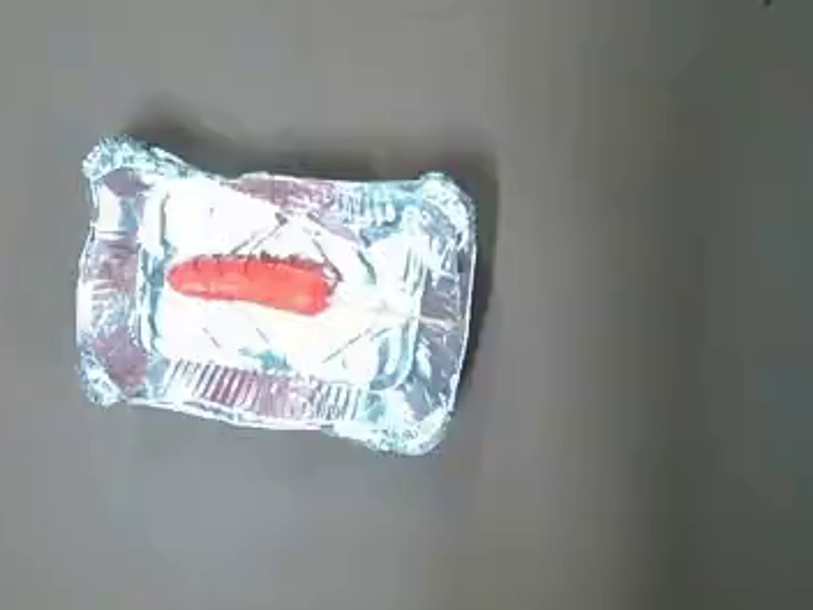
Operator: How wide does the aluminum foil pan at pixel (116, 195) measure? Answer in a sentence.
Robot: Edge to edge, the aluminum foil pan at pixel (116, 195) spans 14.6 cm.
Operator: Give me the depth of the aluminum foil pan at pixel (116, 195). Answer in a sentence.
Robot: The camera sees the aluminum foil pan at pixel (116, 195) at a depth of 52.1 cm.
Operator: What's the end-to-end length of the aluminum foil pan at pixel (116, 195)? Answer in a sentence.
Robot: The true length of the aluminum foil pan at pixel (116, 195), not its pixel size, is 23.3 cm.
